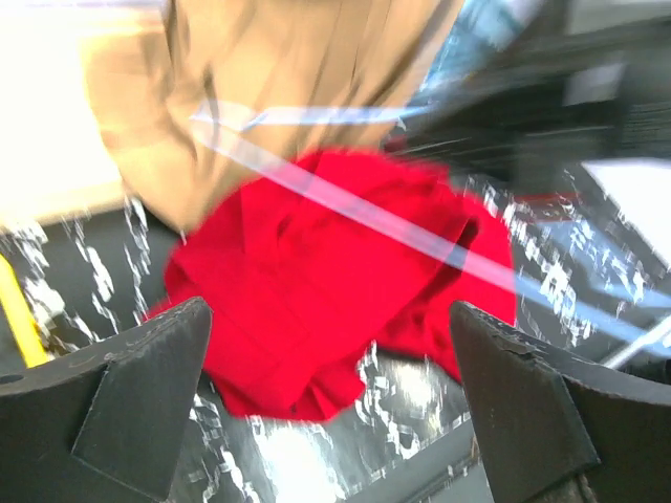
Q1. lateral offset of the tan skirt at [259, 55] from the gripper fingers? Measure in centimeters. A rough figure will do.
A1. My estimate is 9 centimeters left.

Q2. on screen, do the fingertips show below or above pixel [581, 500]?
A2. In the camera image, the fingertips are above pixel [581, 500].

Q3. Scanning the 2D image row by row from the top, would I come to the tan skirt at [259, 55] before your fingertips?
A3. Yes.

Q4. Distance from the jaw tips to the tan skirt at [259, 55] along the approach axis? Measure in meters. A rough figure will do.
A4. 0.37 meters.

